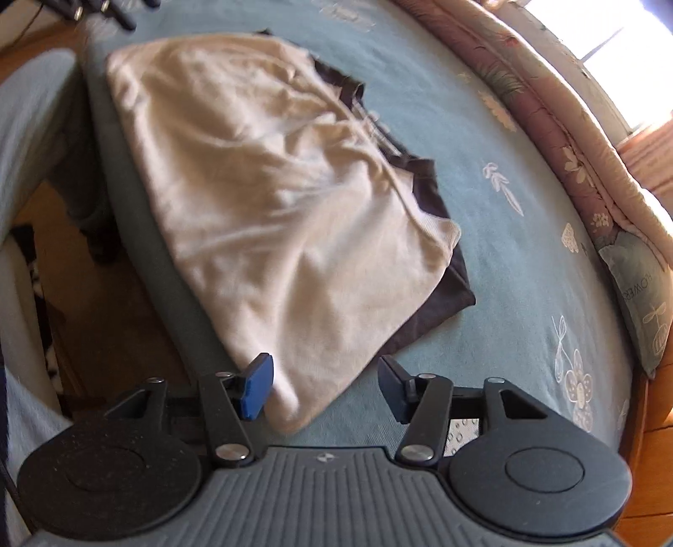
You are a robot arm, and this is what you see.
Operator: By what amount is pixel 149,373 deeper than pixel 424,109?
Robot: 12.8 cm
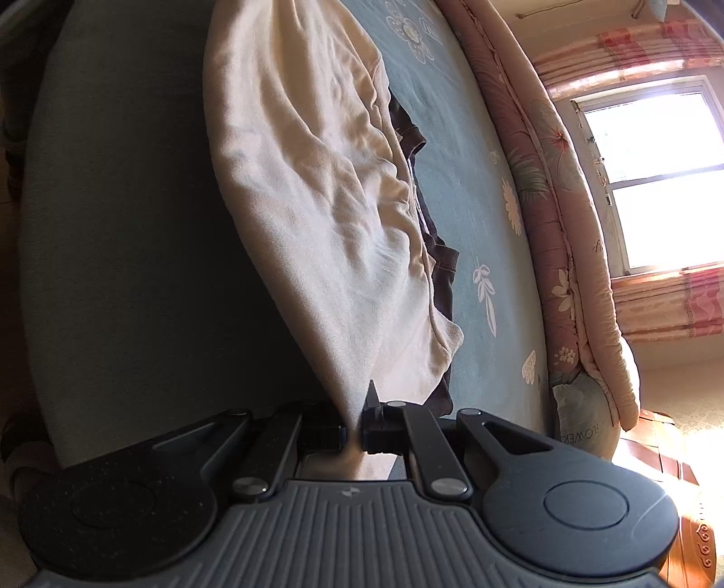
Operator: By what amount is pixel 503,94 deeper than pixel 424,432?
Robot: 72.5 cm
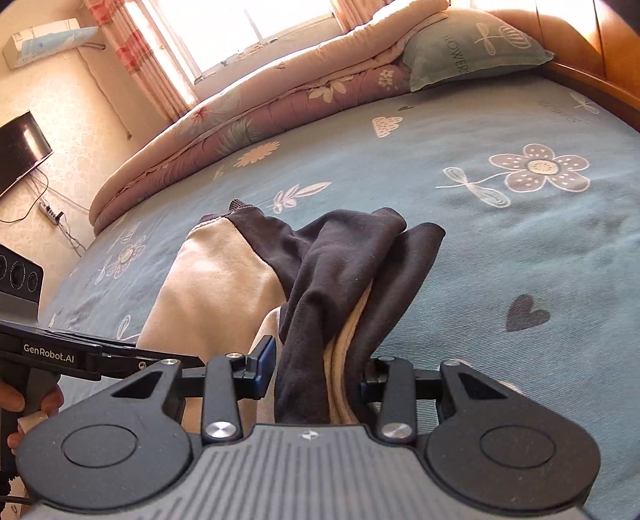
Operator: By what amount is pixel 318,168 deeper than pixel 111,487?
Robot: 52.4 cm
